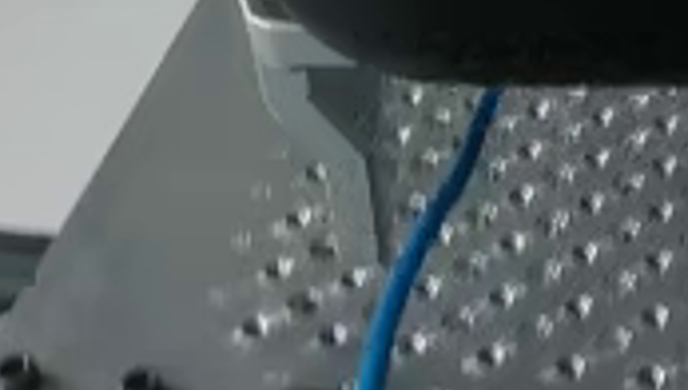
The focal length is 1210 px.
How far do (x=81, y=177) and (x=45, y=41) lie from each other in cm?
26.5

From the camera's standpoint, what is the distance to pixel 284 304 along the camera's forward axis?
1.043ft

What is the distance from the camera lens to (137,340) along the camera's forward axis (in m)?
0.313

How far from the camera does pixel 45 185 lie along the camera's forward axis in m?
1.391

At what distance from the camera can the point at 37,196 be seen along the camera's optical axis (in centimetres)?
137.8

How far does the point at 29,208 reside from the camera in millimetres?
1369

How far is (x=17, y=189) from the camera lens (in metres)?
1.391

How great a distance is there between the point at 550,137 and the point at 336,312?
0.303 ft

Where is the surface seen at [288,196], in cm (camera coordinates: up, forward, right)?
(-0.1, 34.8, -1.6)

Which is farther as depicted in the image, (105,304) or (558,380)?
(105,304)

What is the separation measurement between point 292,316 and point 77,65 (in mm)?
1285

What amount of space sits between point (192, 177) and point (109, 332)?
0.059 m

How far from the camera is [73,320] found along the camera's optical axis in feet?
1.048

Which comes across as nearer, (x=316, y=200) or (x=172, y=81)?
(x=316, y=200)

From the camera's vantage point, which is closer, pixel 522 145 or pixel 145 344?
pixel 145 344

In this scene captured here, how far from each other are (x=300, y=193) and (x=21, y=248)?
8.9cm

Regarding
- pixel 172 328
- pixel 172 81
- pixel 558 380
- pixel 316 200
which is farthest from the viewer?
pixel 172 81

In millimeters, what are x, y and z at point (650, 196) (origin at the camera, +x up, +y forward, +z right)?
(-1, 338, 87)

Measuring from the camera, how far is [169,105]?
1.256 feet

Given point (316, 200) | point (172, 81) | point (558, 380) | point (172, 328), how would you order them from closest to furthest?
1. point (558, 380)
2. point (172, 328)
3. point (316, 200)
4. point (172, 81)

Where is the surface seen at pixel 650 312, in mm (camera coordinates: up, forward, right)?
(-31, 307, 79)

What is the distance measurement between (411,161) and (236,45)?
82 mm

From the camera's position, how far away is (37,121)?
4.823ft
